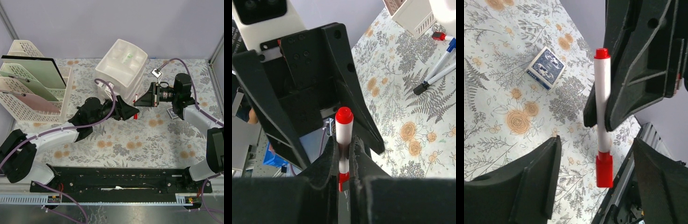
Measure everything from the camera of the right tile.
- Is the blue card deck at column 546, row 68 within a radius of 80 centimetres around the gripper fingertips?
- yes
